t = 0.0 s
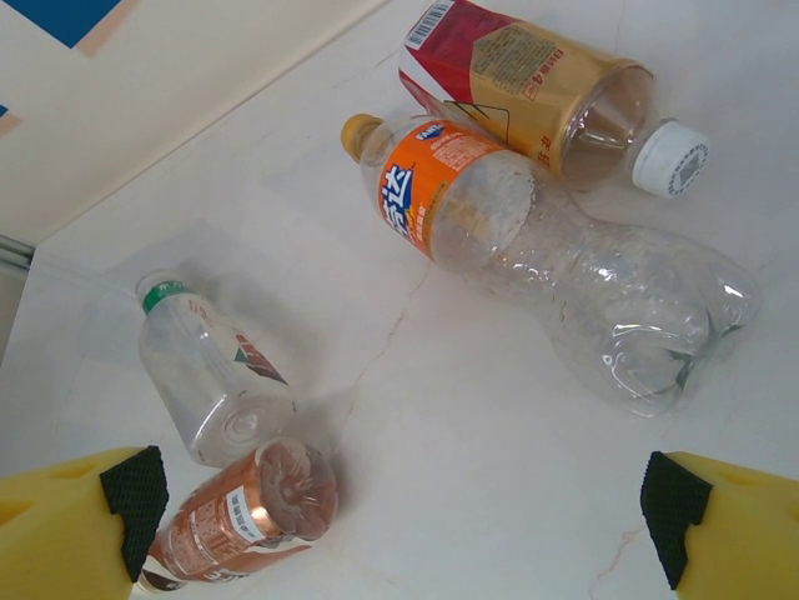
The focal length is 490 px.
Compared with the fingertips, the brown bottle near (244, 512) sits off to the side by 7.6 cm to the left.
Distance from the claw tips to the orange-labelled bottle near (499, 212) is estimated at 14.7 cm.
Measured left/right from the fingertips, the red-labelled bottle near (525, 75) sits 5.9 cm to the right.
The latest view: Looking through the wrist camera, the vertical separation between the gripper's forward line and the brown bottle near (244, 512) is 12.6 cm down.
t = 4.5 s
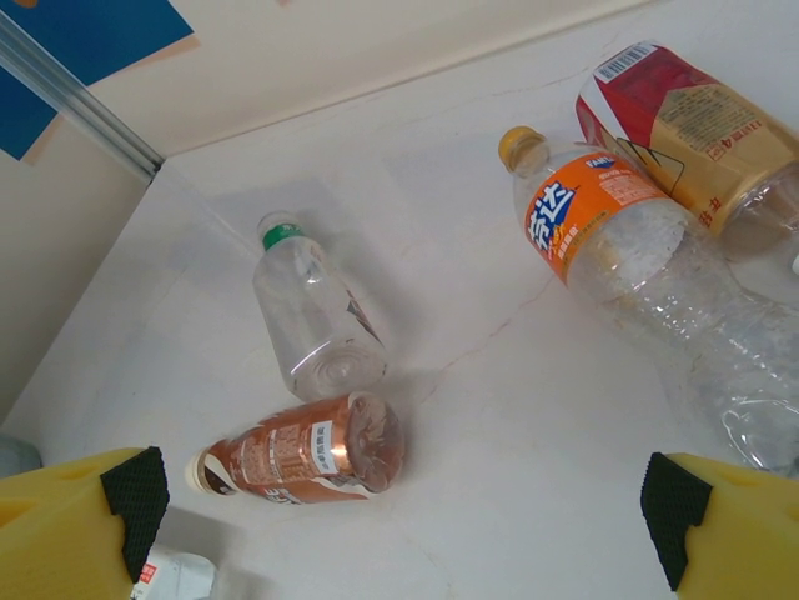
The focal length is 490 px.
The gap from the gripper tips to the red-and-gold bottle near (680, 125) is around 25.3 cm.
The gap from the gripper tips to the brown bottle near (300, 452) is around 18.6 cm.
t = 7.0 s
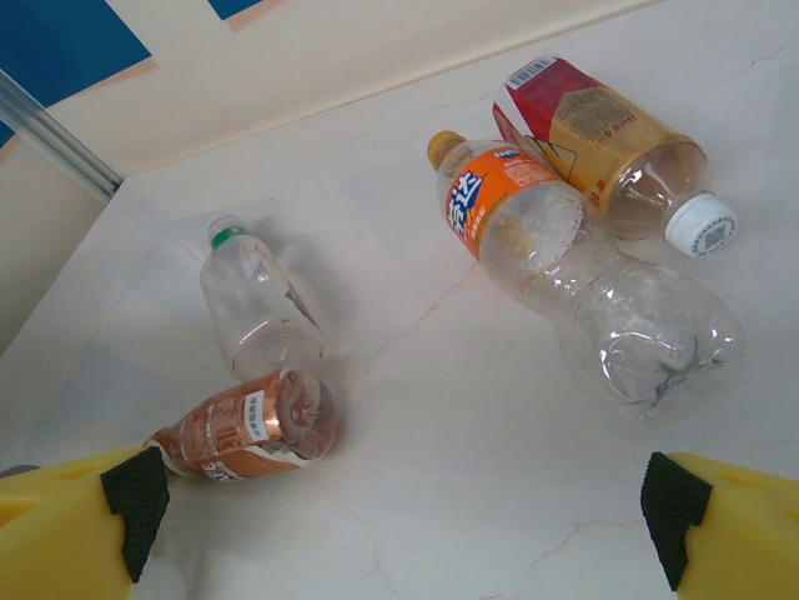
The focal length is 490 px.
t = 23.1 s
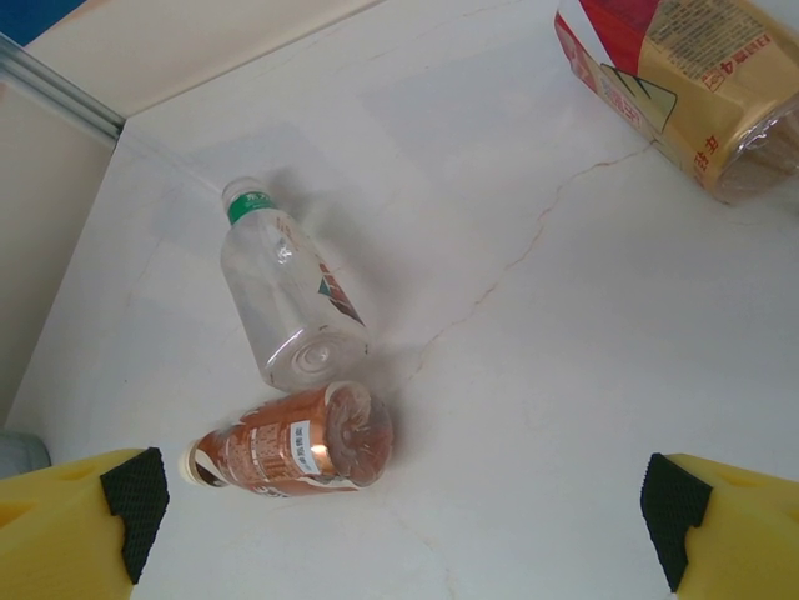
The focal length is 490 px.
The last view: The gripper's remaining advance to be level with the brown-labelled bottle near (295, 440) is 12.0 cm.
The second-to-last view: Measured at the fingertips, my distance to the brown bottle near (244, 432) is 20.6 cm.
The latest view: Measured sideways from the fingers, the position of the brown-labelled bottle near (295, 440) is 5.4 cm to the left.
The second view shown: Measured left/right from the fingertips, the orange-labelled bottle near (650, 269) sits 11.3 cm to the right.
